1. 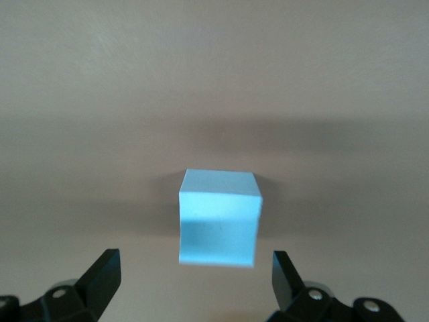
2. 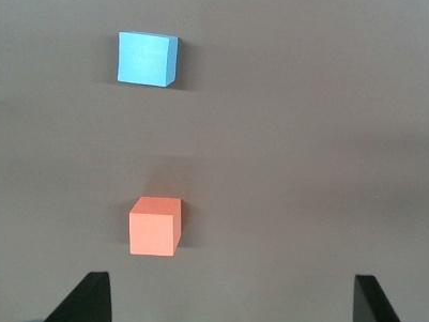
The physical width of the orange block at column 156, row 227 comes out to 72 millimetres.
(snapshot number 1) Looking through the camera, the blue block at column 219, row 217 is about 195 millimetres away.
